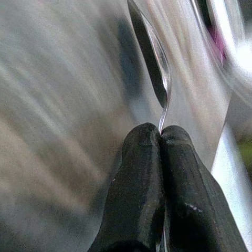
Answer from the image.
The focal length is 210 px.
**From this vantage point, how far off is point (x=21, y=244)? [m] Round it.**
approximately 0.07 m

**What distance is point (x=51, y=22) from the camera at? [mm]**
approximately 85 mm

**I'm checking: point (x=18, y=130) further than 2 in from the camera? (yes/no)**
yes

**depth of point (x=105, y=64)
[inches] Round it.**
approximately 4 in

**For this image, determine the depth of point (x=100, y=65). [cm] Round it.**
approximately 10 cm

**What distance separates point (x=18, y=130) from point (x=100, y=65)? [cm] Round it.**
approximately 5 cm

